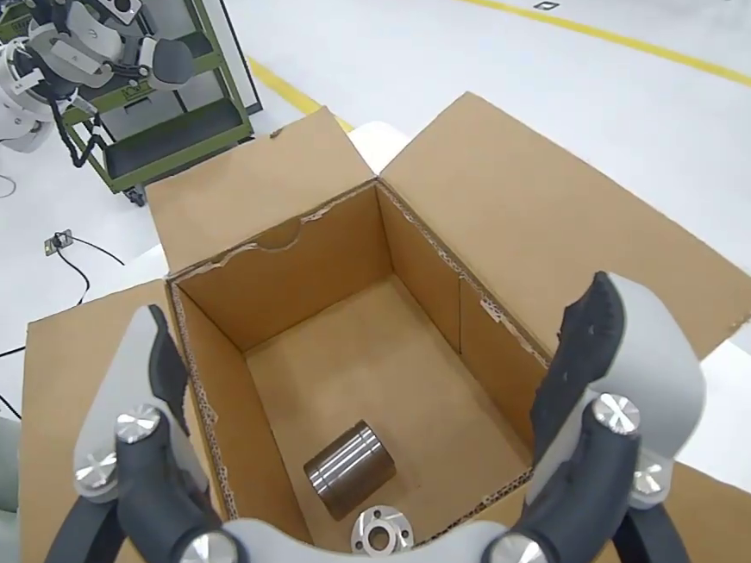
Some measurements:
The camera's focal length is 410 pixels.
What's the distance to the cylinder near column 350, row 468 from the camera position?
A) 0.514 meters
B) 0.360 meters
B) 0.360 meters
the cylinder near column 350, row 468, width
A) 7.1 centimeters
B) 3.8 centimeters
A) 7.1 centimeters
